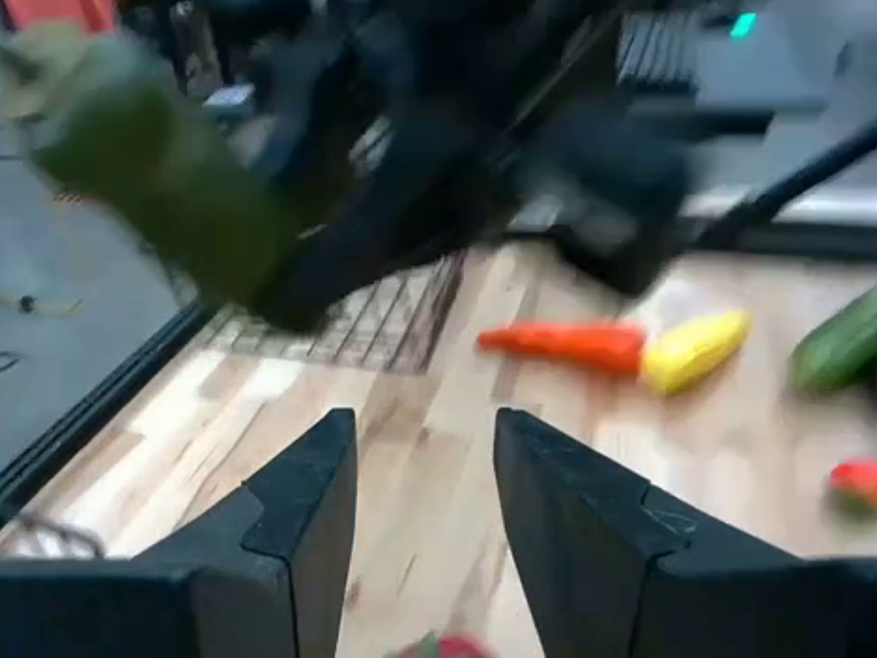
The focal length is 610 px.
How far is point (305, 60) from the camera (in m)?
0.196
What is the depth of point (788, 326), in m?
0.542
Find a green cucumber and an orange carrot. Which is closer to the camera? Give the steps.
Green cucumber: pixel (842, 348), depth ≈ 45.8 cm
Orange carrot: pixel (601, 346), depth ≈ 50.5 cm
Depths: 45.8 < 50.5
Answer: green cucumber
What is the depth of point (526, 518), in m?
0.088
